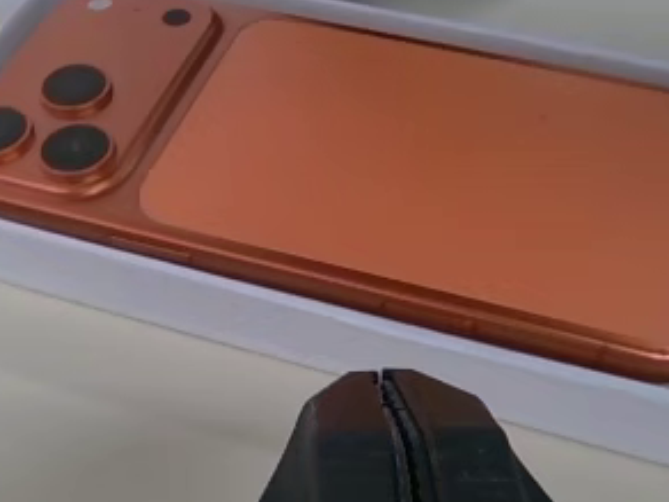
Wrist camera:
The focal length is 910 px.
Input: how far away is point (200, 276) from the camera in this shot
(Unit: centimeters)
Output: 16.9
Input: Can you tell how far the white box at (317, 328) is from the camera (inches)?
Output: 6.6
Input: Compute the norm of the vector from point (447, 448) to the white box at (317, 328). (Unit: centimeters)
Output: 9.5
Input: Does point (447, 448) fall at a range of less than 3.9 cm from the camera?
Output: no
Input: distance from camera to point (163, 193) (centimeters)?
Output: 17.8
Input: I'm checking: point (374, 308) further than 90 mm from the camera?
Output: yes
